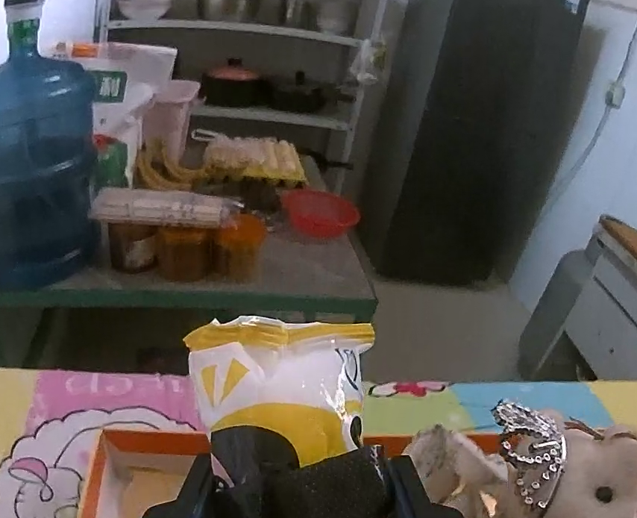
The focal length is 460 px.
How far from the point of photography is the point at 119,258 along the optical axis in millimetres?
804

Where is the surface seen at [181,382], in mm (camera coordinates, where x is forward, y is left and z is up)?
(244, 77, -67)

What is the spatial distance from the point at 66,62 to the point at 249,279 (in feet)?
1.736

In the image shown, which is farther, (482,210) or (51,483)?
(482,210)

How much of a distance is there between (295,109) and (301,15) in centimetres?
43.1

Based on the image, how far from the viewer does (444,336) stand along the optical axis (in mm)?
1712

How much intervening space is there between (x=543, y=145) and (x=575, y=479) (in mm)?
1977

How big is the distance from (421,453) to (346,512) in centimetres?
9.7

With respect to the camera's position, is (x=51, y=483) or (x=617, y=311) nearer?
(x=51, y=483)

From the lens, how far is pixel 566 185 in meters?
1.808

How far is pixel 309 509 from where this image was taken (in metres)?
0.086

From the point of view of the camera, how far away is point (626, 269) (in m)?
0.910

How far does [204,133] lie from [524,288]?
1598 millimetres

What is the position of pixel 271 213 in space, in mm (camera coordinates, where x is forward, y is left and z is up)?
(1103, 112, 111)

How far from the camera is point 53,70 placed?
0.629 metres

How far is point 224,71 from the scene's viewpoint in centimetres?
168.0

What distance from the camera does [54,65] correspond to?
0.639 metres

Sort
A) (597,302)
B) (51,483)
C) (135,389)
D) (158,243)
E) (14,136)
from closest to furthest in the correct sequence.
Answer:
(51,483) < (135,389) < (14,136) < (158,243) < (597,302)

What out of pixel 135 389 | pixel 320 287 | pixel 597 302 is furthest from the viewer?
pixel 597 302

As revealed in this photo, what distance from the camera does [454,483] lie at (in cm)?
16.5

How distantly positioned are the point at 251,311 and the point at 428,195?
1164 millimetres

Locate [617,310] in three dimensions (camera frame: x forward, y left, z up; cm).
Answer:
(93.4, -71.7, -9.0)

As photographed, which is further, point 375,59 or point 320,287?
point 375,59
